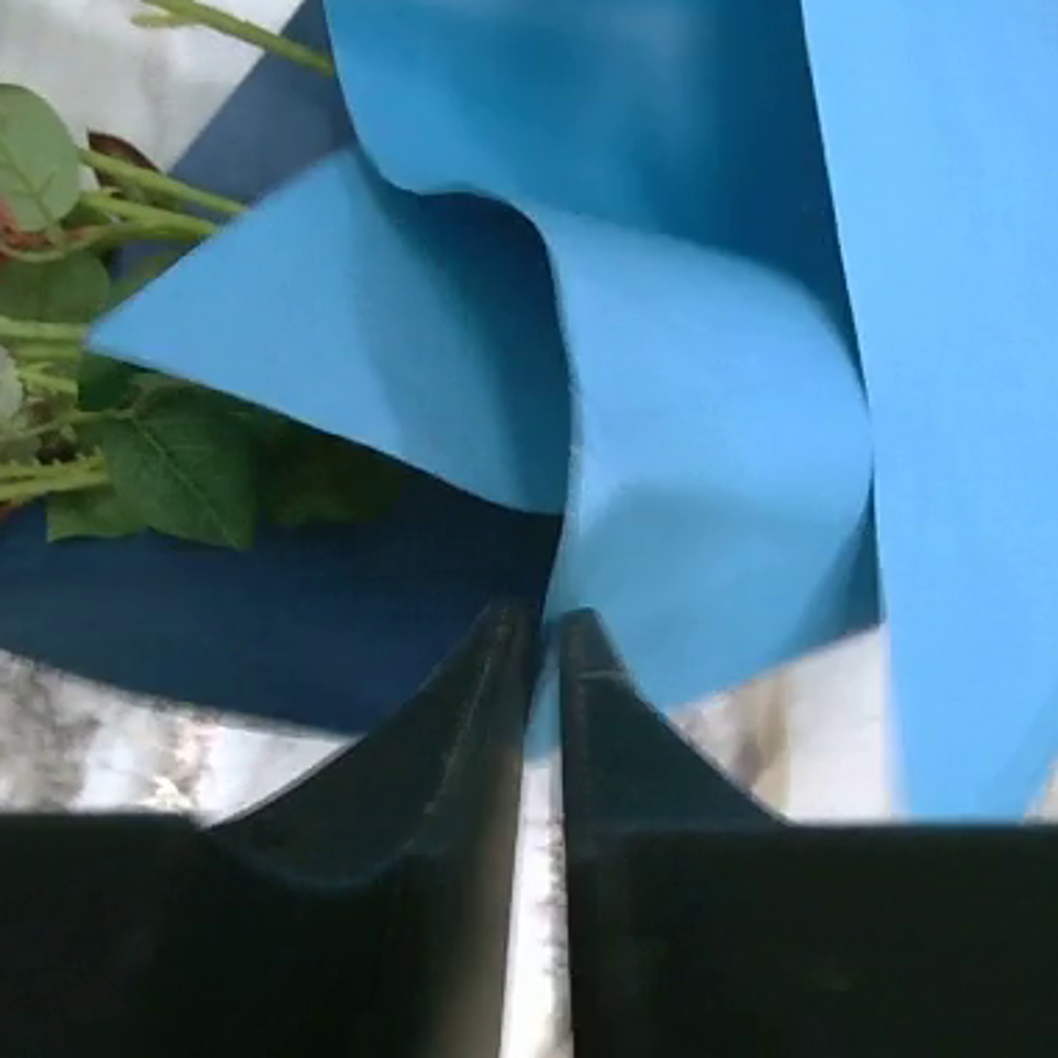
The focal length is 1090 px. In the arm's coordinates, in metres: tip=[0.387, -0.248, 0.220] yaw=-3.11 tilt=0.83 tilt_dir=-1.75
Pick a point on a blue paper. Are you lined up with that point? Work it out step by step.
Blue paper: pixel (644, 271)
Going straight down, the gripper lands at: (435, 519)
Gap right in the picture ≈ 0.020 m
Gap up in the picture ≈ 0.050 m
Picture right, in the arm's axes = (cos(yaw), sin(yaw)) = (cos(-3.11), sin(-3.11)) = (-1.000, -0.032)
Picture up, in the arm's axes = (-sin(yaw), cos(yaw)) = (0.032, -1.000)
Move = gap right × picture right + gap up × picture up = 0.020 × (-1.000, -0.032) + 0.050 × (0.032, -1.000) = (-0.018, -0.051) m
Target = tip + move = (0.387, -0.248) + (-0.018, -0.051) = (0.369, -0.299) m
Length of the move = √((-0.018)² + (-0.051)²) = 0.054 m
Lined up (within 0.02 m)? 0.054 ≥ 0.02, so no
